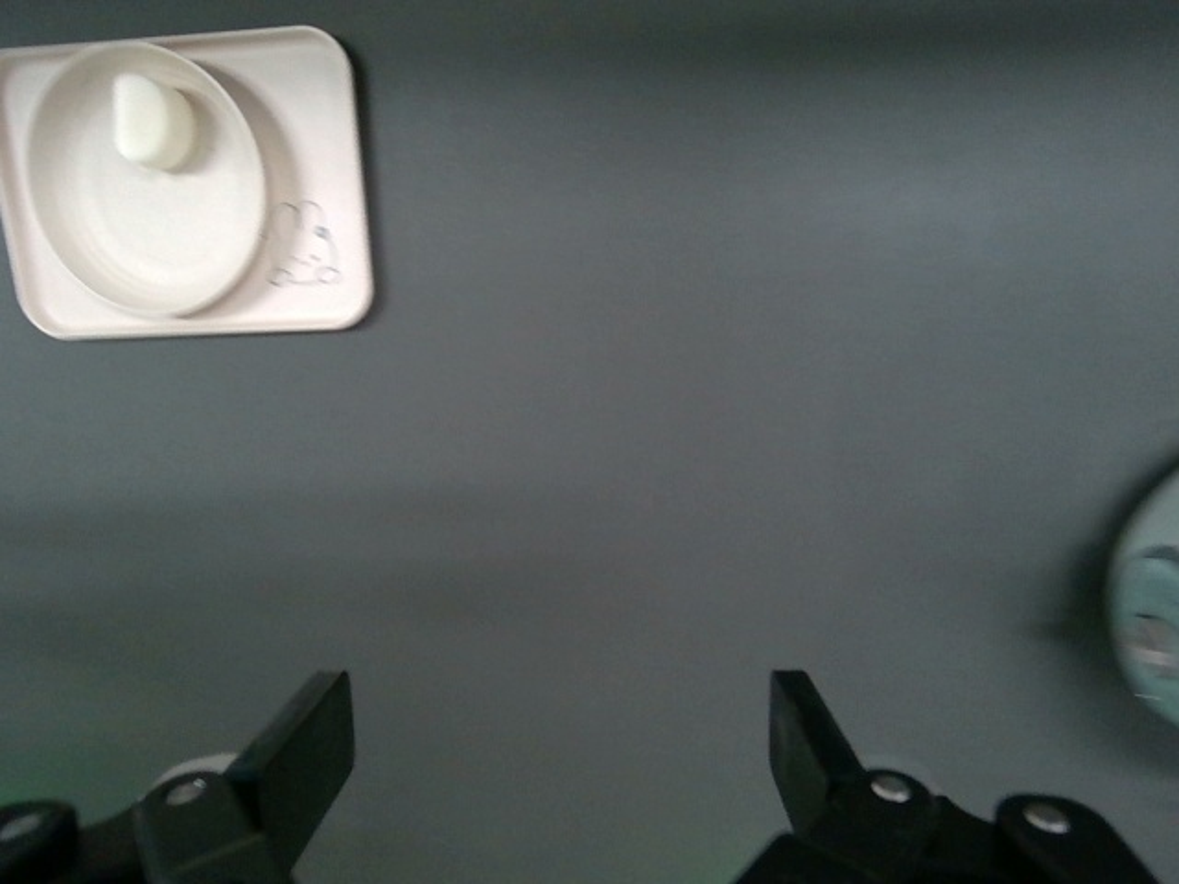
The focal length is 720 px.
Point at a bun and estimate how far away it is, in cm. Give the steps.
Location: (153, 120)
Opposite edges: (154, 81), (154, 168)
Apparent span = 168 − 81 = 87 px
True span ≈ 6.0 cm
Distance = focal length × true span / apparent span = 720 × 6.0 / 87 = 49.7 cm
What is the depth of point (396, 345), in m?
0.566
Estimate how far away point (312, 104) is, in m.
0.533
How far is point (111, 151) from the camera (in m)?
0.556
